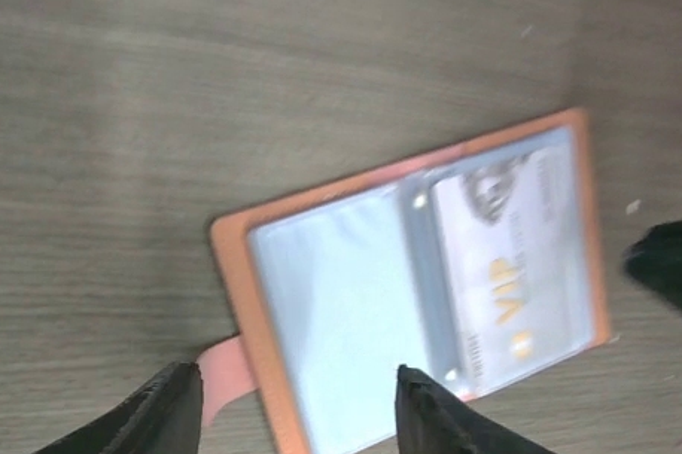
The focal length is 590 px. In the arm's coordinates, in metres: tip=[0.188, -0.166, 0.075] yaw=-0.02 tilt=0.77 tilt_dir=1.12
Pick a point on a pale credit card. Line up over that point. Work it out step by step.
Pale credit card: pixel (510, 222)
Spot straight below the gripper: (235, 333)
Error right in the picture ≈ 0.108 m
Error up in the picture ≈ 0.036 m
Picture right, in the arm's axes = (cos(yaw), sin(yaw)) = (cos(-0.02), sin(-0.02)) = (1.000, -0.020)
Picture up, in the arm's axes = (-sin(yaw), cos(yaw)) = (0.020, 1.000)
Move = error right × picture right + error up × picture up = 0.108 × (1.000, -0.020) + 0.036 × (0.020, 1.000) = (0.109, 0.034) m
New position = tip + move = (0.188, -0.166) + (0.109, 0.034) = (0.297, -0.132) m
Distance to move = √(0.109² + 0.034²) = 0.114 m
Lined up before moving (within 0.02 m)? 0.114 ≥ 0.02, so no
